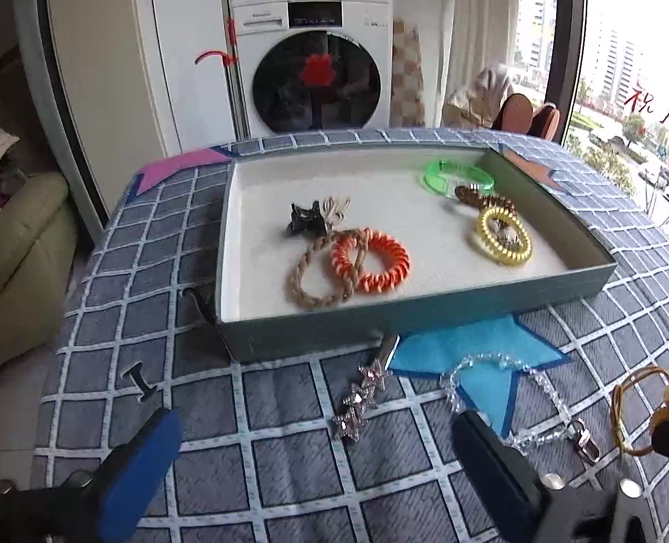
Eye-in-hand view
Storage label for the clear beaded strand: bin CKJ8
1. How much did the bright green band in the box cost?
I can't tell its price from the photo.
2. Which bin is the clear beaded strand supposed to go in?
It should go in bin CKJ8.
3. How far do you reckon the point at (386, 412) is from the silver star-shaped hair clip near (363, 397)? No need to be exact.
2 centimetres
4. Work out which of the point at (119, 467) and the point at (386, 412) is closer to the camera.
the point at (119, 467)
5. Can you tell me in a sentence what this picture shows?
A shallow box of hair ties and other small accessories sits on a table with a checked, star-patterned cloth, with more accessories lying around it, gripper parts at the bottom edge, and a washing machine and a window in the background.
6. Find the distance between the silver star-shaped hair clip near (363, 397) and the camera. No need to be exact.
19 centimetres
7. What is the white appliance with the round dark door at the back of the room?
It looks like a front-loading washing machine.
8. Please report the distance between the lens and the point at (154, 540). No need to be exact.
11 centimetres
